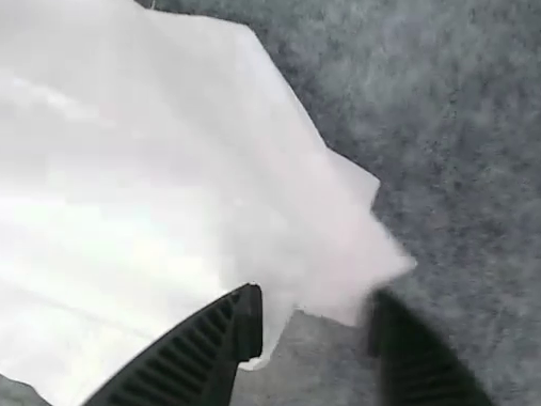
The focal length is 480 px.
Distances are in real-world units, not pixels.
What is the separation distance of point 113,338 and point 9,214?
52 mm

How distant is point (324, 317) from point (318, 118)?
73 millimetres

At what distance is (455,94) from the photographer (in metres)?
0.17

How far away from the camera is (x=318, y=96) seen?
169mm

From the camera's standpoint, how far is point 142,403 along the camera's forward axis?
88 millimetres

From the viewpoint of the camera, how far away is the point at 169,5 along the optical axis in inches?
6.47

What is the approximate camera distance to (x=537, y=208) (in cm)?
17.6

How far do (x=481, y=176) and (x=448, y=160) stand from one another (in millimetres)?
14

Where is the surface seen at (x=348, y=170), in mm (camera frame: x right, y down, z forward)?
(27, -11, 167)

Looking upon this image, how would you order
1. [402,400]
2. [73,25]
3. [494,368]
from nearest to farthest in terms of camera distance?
[402,400] → [73,25] → [494,368]

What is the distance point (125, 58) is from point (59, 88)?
0.02 m

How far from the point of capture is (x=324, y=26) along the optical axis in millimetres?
166

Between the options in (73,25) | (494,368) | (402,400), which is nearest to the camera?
(402,400)

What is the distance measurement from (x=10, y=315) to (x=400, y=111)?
153mm

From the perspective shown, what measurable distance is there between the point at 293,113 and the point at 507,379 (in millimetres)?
136

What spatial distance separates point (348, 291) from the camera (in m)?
0.17

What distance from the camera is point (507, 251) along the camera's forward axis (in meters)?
0.18

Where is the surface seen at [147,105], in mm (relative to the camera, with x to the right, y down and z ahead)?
(-38, -31, 156)

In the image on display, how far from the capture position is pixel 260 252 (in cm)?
16.2

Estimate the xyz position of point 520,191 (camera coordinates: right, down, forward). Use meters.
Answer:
(0.093, -0.004, 0.175)

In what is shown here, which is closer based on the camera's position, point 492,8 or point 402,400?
point 402,400

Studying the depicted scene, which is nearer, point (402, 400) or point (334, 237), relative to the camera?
point (402, 400)

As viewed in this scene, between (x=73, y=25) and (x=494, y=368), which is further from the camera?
(x=494, y=368)
